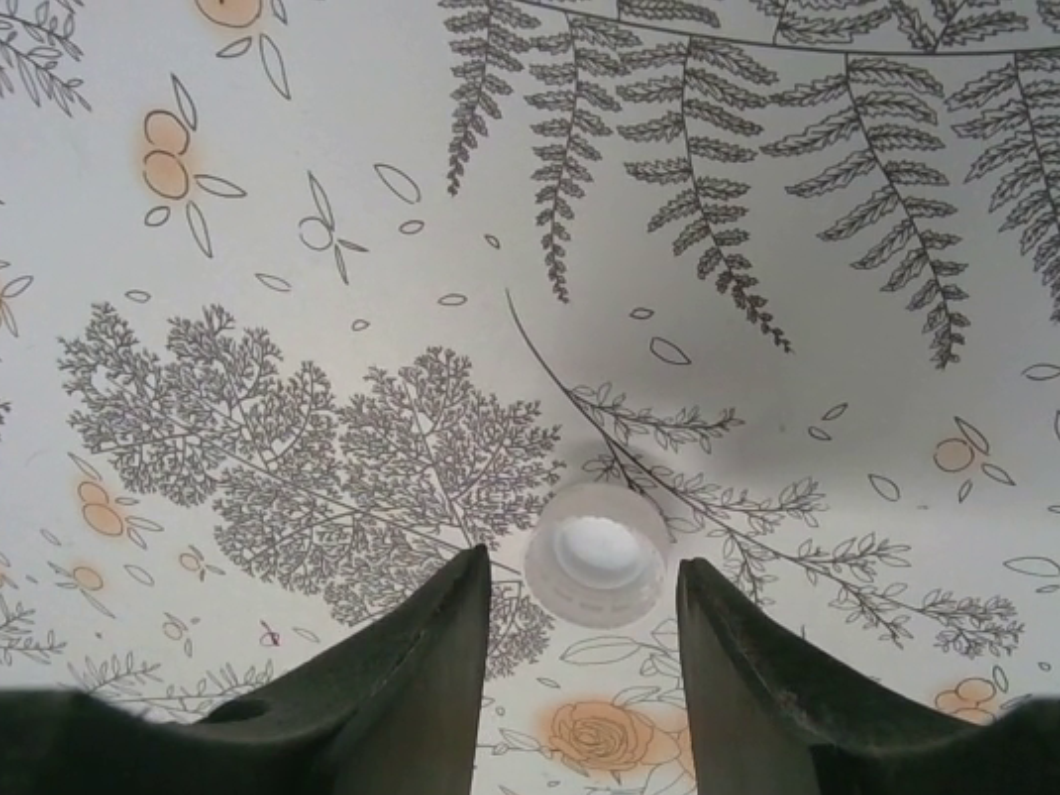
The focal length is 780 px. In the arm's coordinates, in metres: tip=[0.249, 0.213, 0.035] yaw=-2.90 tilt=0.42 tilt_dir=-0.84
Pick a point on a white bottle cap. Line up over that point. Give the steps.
White bottle cap: at (595, 566)
Spot straight below the gripper: (601, 520)
Error right in the image ≈ 0.000 m
Error up in the image ≈ -0.010 m
Image right, in the arm's axes = (cos(yaw), sin(yaw)) = (cos(-2.90), sin(-2.90)) = (-0.971, -0.239)
Image up, in the arm's axes = (-sin(yaw), cos(yaw)) = (0.239, -0.971)
Move = error right × image right + error up × image up = 0.000 × (-0.971, -0.239) + (-0.010) × (0.239, -0.971) = (-0.002, 0.010) m
New position = tip + move = (0.249, 0.213) + (-0.002, 0.010) = (0.247, 0.223) m
Length of the move = √((-0.002)² + 0.010²) = 0.010 m
Lined up already (within 0.02 m)? 0.010 < 0.02, so yes
